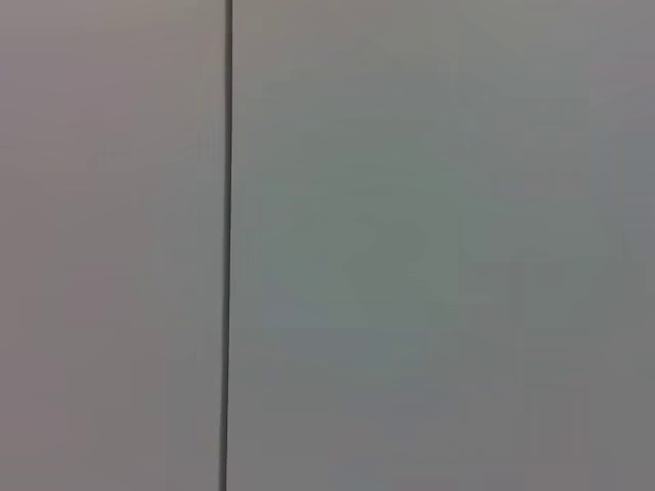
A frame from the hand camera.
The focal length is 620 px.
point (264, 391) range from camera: 323 millimetres
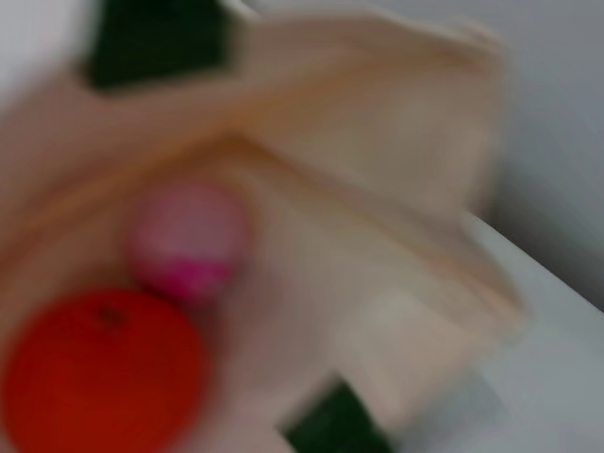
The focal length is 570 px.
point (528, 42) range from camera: 301 millimetres
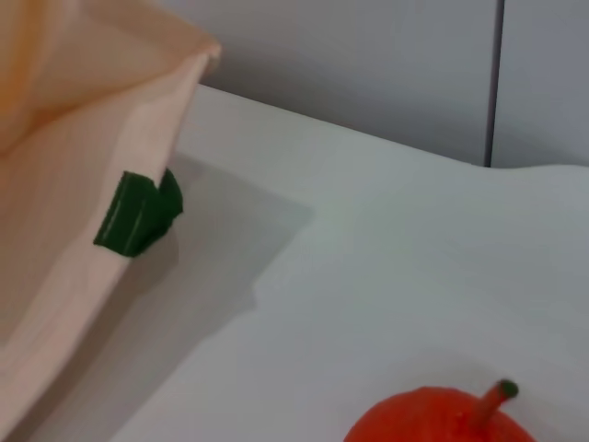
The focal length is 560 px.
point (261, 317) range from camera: 295 millimetres
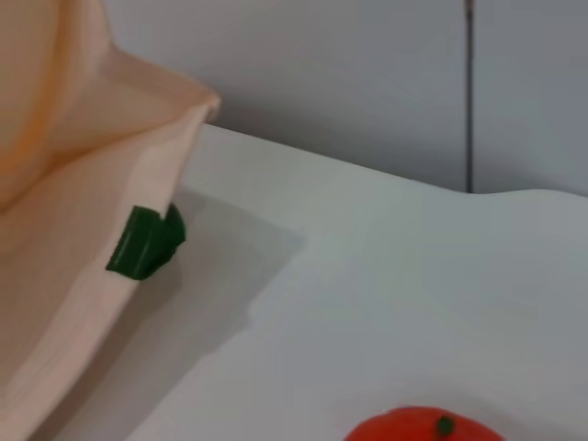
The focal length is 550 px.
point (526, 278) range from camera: 327 millimetres
